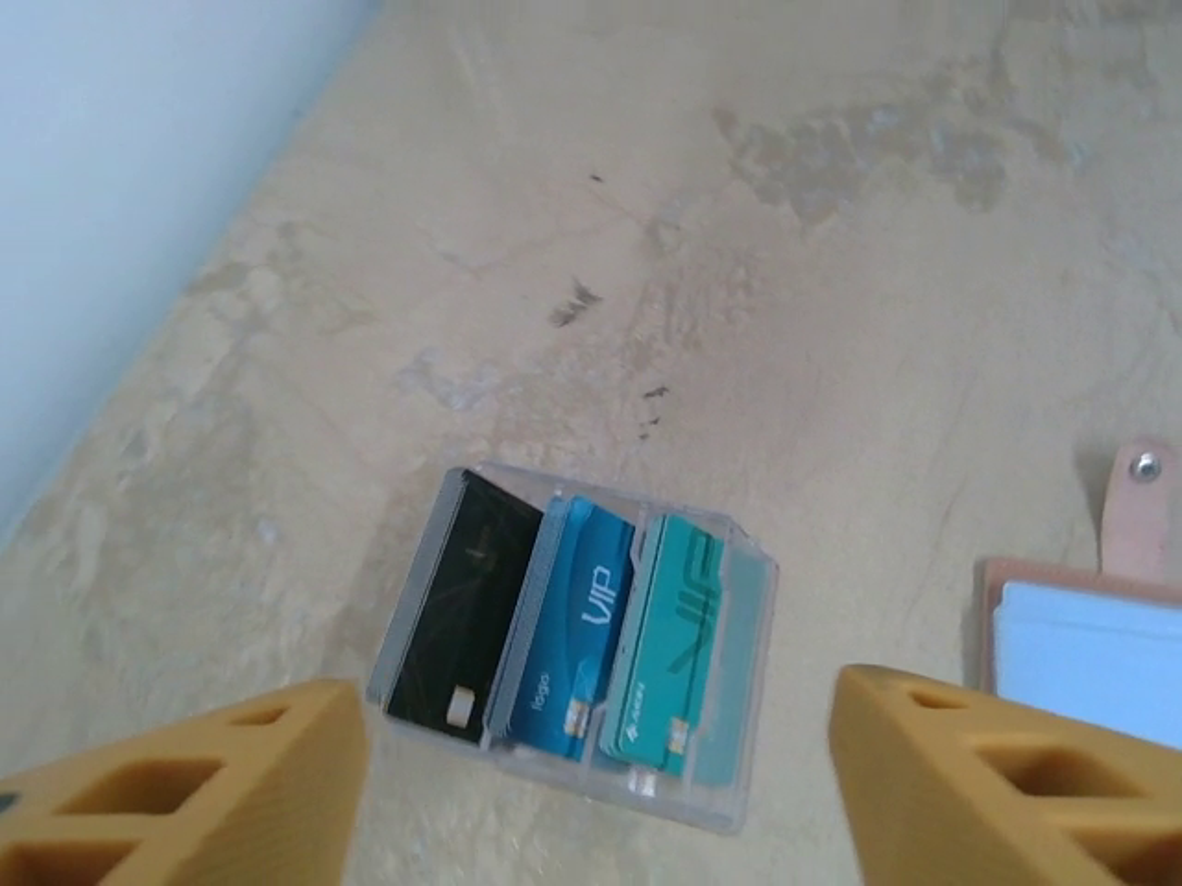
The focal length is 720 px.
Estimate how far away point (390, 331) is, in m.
0.414
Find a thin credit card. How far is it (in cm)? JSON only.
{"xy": [560, 650], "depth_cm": 25.0}
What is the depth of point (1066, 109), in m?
0.394
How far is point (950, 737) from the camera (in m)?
0.070
